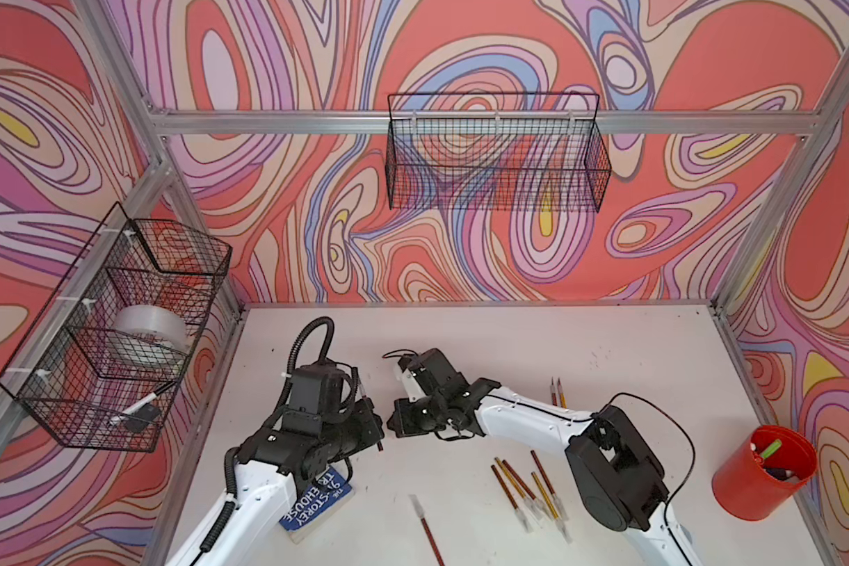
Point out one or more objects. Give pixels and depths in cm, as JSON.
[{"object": "yellow knife centre group", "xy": [496, 460], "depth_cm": 96.2}, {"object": "red knife", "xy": [562, 512], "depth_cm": 90.0}]
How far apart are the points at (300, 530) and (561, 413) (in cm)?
49.1
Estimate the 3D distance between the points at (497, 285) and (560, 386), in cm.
30.7
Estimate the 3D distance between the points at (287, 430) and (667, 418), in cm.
46.4
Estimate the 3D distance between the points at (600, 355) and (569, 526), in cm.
40.2
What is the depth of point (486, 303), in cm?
124.8
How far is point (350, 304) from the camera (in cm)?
125.6
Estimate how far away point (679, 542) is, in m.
0.63
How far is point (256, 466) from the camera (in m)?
0.54
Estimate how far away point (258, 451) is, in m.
0.56
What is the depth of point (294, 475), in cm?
55.1
